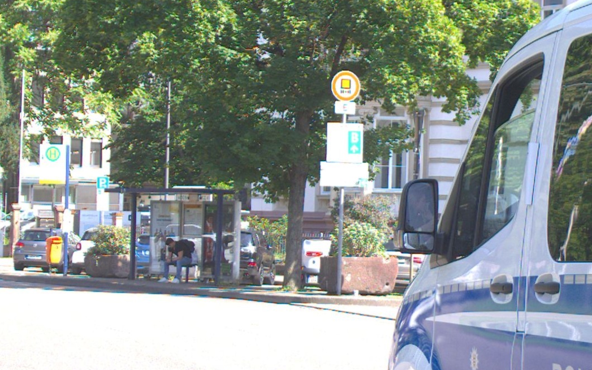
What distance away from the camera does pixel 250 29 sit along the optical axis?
40.9 metres

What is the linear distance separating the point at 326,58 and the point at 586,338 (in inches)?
1433

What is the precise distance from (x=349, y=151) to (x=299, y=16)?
298 centimetres

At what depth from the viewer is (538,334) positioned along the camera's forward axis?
22.2ft

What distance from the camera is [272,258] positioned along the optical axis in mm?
55693

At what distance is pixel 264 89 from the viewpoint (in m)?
40.7

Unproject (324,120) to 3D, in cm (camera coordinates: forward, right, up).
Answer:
(4305, 63, 143)

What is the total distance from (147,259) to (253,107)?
27.8 ft

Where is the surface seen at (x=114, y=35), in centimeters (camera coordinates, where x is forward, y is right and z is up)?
(4348, -406, 332)

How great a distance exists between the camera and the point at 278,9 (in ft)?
143

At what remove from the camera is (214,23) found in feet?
129

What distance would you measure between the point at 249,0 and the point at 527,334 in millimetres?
40297

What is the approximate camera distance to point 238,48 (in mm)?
40620

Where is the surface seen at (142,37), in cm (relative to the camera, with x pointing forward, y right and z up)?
(3908, -310, 295)

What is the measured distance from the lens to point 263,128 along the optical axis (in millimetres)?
42299

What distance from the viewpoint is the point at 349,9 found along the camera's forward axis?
132 feet
